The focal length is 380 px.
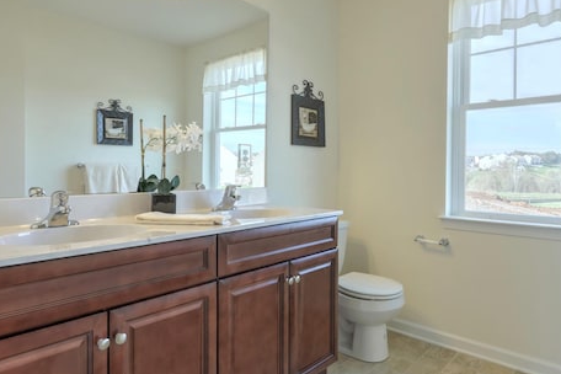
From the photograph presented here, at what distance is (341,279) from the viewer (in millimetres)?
2342

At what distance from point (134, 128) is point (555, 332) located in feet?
7.89

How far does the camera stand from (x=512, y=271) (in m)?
2.10

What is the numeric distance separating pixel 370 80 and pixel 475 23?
29.6 inches

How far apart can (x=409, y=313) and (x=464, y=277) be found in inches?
18.7

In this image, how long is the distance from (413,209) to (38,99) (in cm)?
214

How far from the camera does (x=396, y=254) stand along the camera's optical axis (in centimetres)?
260

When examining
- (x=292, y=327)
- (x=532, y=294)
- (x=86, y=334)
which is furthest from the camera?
(x=532, y=294)

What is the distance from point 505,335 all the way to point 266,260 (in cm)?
156

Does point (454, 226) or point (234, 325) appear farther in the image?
point (454, 226)

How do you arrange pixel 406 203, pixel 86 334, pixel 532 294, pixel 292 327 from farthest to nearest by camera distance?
1. pixel 406 203
2. pixel 532 294
3. pixel 292 327
4. pixel 86 334

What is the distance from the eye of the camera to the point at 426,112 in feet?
7.84

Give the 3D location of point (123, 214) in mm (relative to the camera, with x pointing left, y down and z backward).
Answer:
(698, 121, -1747)

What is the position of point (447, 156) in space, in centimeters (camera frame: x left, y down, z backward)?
(-107, -19, -233)

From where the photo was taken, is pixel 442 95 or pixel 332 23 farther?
pixel 332 23

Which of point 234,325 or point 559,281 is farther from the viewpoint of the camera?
point 559,281

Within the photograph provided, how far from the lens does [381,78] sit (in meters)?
2.60

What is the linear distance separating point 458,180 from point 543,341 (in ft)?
3.26

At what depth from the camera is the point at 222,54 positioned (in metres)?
2.09

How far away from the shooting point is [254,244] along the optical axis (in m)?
1.56

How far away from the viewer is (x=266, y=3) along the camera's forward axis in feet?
7.46

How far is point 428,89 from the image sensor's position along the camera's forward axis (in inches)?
93.3

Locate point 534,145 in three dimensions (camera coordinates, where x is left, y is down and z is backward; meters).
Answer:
(-1.45, -0.24, -2.05)
